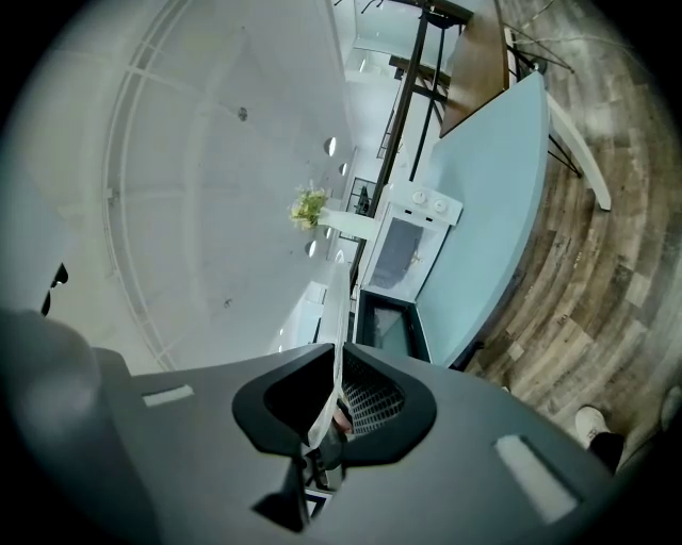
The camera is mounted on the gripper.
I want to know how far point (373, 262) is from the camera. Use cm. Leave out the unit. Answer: 57.8
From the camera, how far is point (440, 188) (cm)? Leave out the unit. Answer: 66.3
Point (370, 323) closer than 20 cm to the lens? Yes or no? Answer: no
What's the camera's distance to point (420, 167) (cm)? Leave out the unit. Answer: 104.2
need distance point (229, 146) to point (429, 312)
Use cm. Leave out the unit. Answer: 351.9
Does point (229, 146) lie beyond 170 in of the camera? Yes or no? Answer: no
